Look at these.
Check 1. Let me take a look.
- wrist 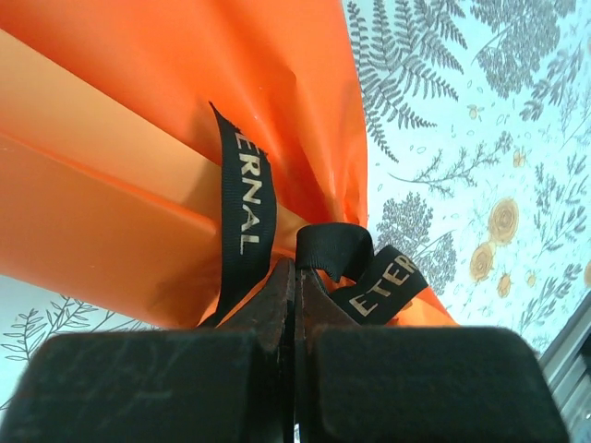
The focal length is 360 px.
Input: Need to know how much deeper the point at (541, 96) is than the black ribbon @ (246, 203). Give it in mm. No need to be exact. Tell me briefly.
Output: 174mm behind.
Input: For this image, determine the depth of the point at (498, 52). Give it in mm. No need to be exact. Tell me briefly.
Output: Roughly 274mm from the viewpoint.
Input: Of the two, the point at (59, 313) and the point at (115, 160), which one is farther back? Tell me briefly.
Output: The point at (59, 313) is deeper.
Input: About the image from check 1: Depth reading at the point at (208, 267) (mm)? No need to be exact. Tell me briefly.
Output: Depth: 132mm.
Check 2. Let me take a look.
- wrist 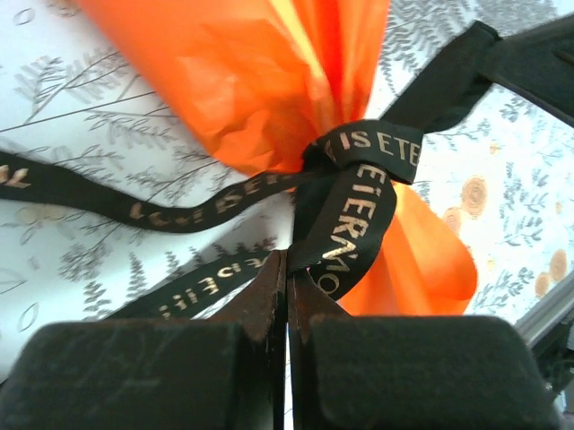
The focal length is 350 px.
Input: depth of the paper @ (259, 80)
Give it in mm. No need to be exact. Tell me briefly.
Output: Maybe 157mm.
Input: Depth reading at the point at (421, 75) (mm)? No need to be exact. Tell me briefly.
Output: The point at (421, 75) sits about 177mm away.
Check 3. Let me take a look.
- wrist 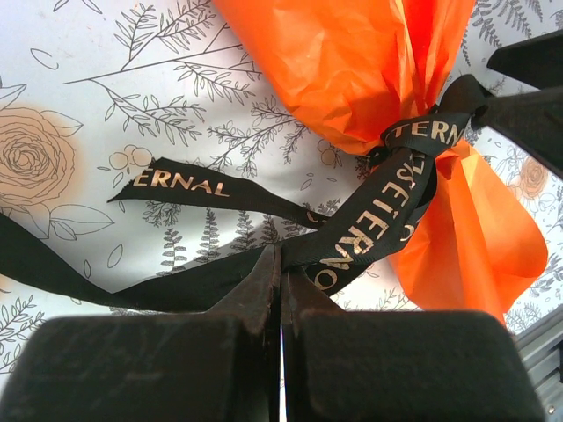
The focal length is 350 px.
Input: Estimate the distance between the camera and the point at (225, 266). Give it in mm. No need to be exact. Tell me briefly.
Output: Its depth is about 185mm.
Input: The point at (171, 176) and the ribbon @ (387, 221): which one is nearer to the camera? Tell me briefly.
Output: It's the ribbon @ (387, 221).
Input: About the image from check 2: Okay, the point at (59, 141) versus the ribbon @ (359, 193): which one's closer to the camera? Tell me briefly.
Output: The ribbon @ (359, 193) is closer to the camera.
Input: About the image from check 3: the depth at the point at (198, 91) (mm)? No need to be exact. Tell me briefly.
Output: Roughly 171mm from the viewpoint.
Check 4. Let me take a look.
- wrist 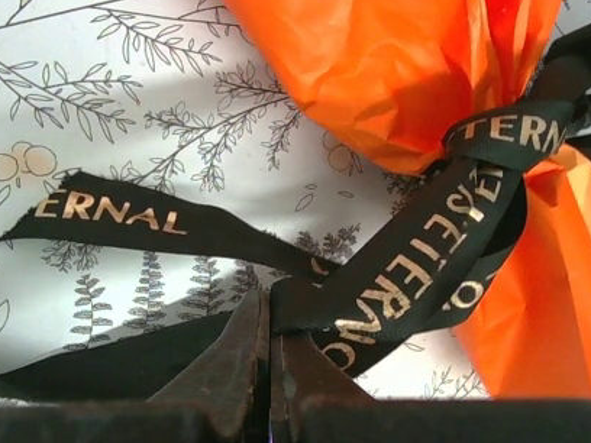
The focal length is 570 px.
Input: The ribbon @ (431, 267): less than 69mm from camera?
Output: Nope.
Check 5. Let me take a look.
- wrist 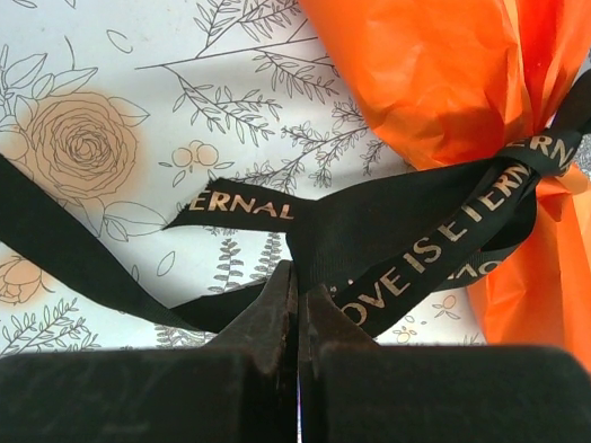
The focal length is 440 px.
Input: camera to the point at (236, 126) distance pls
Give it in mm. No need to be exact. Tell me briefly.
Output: Maybe 190mm.
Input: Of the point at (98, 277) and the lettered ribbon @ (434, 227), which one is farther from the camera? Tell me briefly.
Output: The point at (98, 277) is deeper.
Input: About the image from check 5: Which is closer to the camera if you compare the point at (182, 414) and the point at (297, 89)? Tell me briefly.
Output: Closer: the point at (182, 414)
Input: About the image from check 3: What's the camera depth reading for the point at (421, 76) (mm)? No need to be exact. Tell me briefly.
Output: That's 179mm.
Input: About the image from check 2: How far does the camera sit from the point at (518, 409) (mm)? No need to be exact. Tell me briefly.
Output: The camera is 28mm from the point at (518, 409).
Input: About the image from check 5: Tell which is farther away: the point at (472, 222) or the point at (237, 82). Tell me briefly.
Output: That would be the point at (237, 82).
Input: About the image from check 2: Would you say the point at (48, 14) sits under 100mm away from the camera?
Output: Nope.
